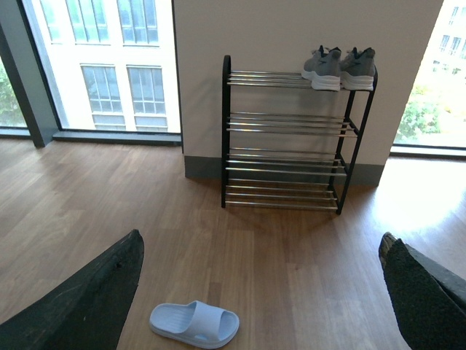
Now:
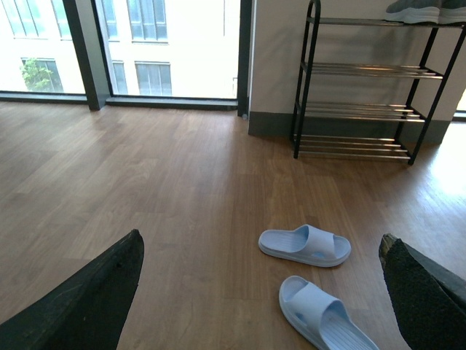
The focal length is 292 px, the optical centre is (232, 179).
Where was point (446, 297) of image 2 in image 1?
on the gripper
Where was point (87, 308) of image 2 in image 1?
on the gripper
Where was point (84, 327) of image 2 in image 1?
on the gripper
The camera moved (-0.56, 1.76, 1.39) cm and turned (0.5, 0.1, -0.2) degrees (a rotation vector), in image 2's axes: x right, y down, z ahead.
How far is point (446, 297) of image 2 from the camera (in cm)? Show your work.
Same point in image 1: it moves with the camera, so can't triangulate
Estimated depth: about 7.1 cm
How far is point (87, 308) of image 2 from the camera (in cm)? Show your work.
Same point in image 1: it moves with the camera, so can't triangulate
Estimated depth: about 6.9 cm
